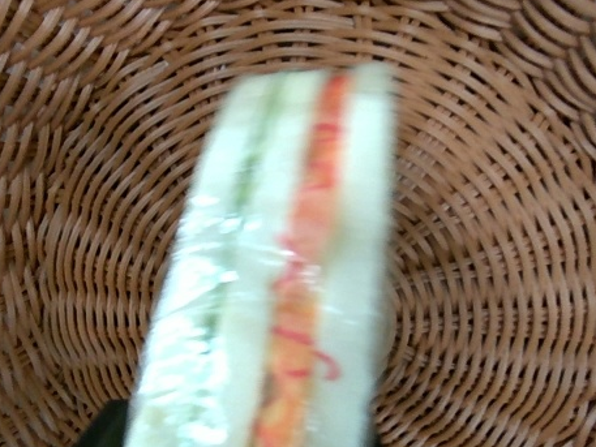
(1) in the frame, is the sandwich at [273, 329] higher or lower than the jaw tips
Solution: The sandwich at [273, 329] is higher in the frame.
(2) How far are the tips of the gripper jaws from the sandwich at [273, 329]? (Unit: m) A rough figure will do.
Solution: Distance is 0.05 metres.
